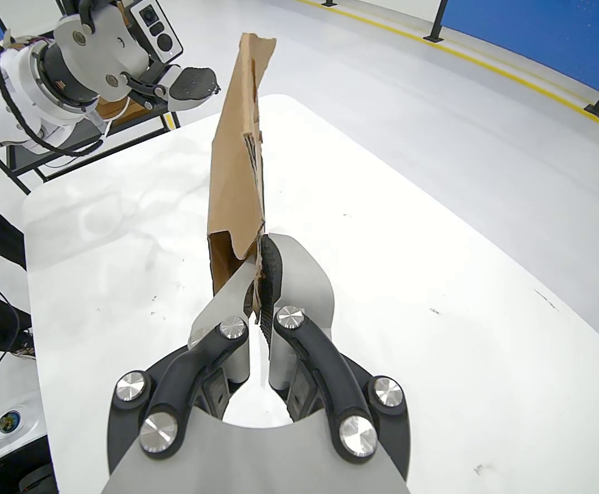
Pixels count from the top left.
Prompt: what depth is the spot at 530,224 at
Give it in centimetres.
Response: 132.1

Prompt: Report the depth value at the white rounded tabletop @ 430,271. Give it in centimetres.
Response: 36.8

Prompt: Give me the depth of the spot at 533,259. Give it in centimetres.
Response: 121.5

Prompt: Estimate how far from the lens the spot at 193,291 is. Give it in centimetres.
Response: 33.6

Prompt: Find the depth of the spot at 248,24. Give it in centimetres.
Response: 264.5

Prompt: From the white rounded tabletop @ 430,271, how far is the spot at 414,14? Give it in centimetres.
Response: 320.6

